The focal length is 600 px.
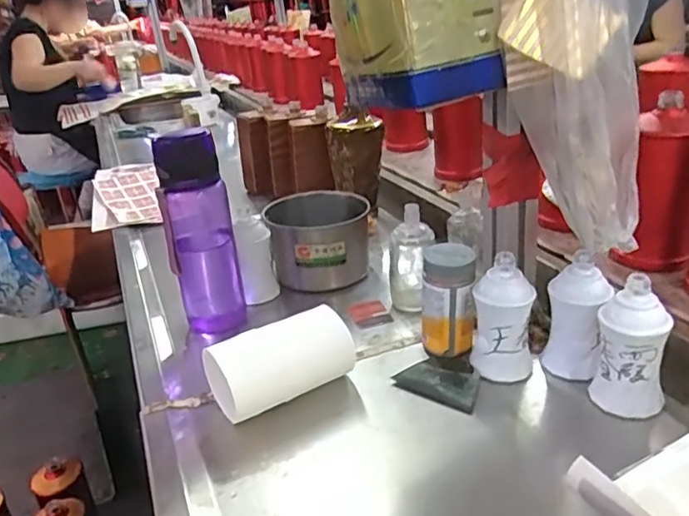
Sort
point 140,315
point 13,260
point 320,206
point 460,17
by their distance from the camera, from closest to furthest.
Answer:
point 460,17 < point 320,206 < point 13,260 < point 140,315

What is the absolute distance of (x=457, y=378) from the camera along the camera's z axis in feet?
1.884

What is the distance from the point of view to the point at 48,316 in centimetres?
209.8

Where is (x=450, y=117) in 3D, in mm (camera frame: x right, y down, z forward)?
(183, -243, 1043)

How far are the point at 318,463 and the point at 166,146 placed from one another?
36.8cm

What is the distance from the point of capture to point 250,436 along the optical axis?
21.59 inches

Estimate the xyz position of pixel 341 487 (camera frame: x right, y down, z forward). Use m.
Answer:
(-0.004, 0.244, 0.639)

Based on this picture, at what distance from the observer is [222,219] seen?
715 millimetres

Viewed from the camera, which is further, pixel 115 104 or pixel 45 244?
pixel 115 104

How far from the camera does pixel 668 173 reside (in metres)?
0.641

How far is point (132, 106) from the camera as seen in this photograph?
2229mm

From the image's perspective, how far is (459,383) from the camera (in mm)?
569

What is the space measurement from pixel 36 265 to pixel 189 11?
1184 millimetres

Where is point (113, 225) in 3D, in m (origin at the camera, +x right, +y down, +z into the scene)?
(-0.402, -0.057, 1.048)

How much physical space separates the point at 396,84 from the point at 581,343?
292mm

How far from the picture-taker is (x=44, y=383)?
5.397ft

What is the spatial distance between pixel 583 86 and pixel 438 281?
21.6cm

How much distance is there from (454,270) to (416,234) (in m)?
0.115

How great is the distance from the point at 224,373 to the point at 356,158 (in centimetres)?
49.3

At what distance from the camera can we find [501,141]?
0.587 m

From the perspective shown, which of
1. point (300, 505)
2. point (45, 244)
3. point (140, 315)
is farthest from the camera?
point (45, 244)

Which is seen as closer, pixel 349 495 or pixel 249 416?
pixel 249 416

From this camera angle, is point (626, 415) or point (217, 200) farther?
point (217, 200)
